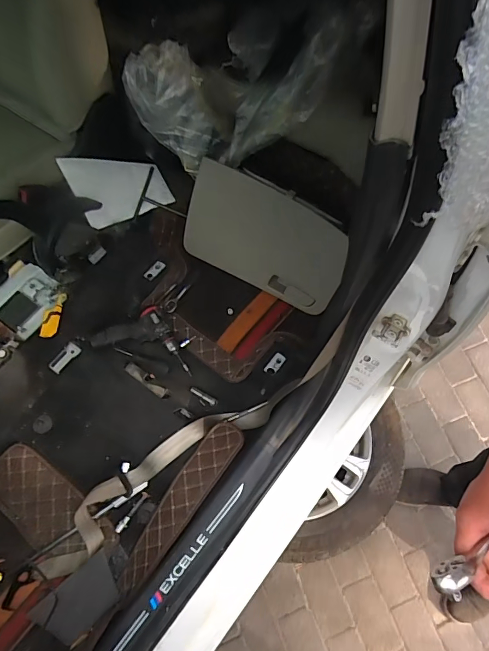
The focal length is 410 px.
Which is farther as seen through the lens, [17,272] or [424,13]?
[17,272]

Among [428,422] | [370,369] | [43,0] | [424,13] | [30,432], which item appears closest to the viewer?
[424,13]

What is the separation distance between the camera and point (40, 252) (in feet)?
3.34

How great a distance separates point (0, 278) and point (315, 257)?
0.79 meters

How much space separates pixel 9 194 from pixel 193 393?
0.63 meters

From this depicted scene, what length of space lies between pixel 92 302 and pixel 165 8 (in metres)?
0.68

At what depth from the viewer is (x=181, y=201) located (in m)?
1.24

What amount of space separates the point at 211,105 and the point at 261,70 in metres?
0.15

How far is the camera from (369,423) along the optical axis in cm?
98.0

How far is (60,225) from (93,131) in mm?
262

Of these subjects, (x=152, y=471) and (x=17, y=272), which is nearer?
(x=152, y=471)

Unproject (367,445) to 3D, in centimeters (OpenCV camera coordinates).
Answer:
(33.4, 32.9, 102.4)

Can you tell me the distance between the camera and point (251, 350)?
1.10m

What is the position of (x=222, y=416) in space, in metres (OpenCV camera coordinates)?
(-0.047, 0.247, 1.045)

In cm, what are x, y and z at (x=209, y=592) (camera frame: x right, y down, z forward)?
(-7.2, 60.2, 86.0)

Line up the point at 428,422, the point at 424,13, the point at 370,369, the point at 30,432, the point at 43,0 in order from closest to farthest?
the point at 424,13 → the point at 370,369 → the point at 43,0 → the point at 30,432 → the point at 428,422

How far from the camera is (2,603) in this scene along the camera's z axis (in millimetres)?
905

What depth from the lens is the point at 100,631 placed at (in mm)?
805

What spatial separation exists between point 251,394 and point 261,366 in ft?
0.26

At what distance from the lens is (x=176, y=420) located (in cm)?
99.6

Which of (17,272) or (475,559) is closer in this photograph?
(475,559)

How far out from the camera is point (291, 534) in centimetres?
94.7

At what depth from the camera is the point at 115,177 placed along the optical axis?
1.15 m
